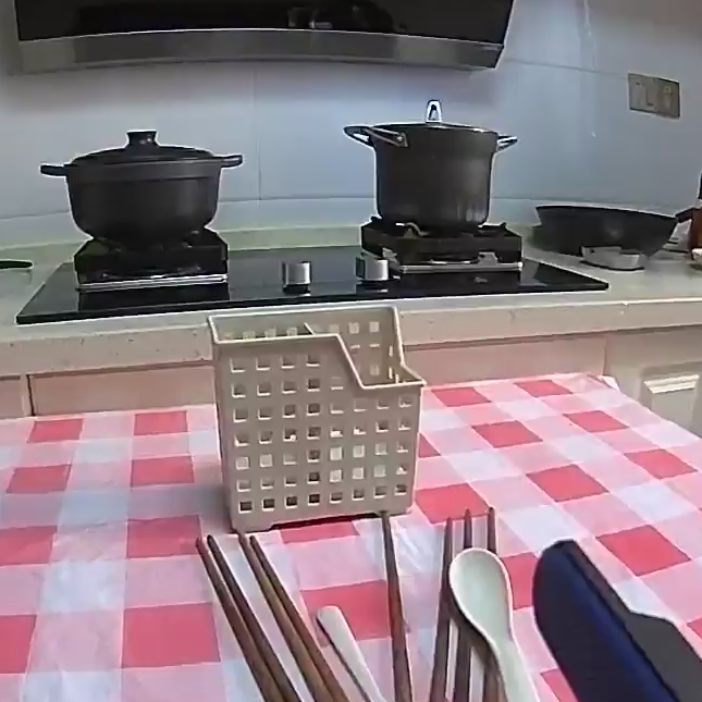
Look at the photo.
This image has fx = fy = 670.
Measured across, the white lattice basket comes to 14.4 centimeters.
The estimated depth of the small white spoon @ (480,578) from the camera is 38.0 centimeters.
From where the picture was taken, the white lattice basket is about 45.9 centimeters away.
